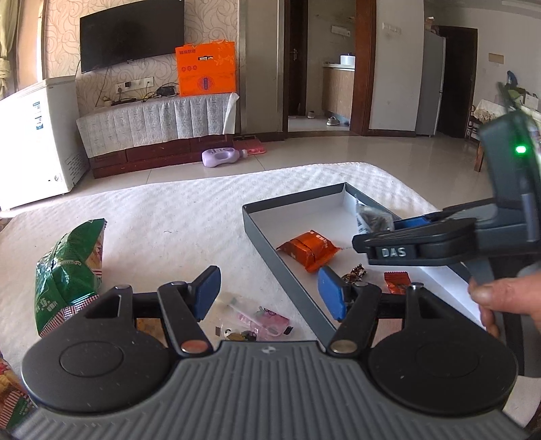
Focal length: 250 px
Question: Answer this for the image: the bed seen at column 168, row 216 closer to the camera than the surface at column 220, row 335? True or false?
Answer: false

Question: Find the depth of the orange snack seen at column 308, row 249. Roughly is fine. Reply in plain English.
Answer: The orange snack seen at column 308, row 249 has a depth from the camera of 28 cm.

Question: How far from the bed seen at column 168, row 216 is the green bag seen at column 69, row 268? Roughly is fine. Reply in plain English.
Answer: Measured in 3D, the distance from the green bag seen at column 69, row 268 to the bed seen at column 168, row 216 is 21 cm.

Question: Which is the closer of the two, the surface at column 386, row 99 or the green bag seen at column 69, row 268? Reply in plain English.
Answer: Of the green bag seen at column 69, row 268 and the surface at column 386, row 99, the one nearer the lens is the green bag seen at column 69, row 268.

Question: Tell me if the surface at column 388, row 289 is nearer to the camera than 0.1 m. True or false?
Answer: false

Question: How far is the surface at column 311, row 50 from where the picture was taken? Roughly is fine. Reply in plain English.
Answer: The surface at column 311, row 50 lies at roughly 310 cm from the camera.

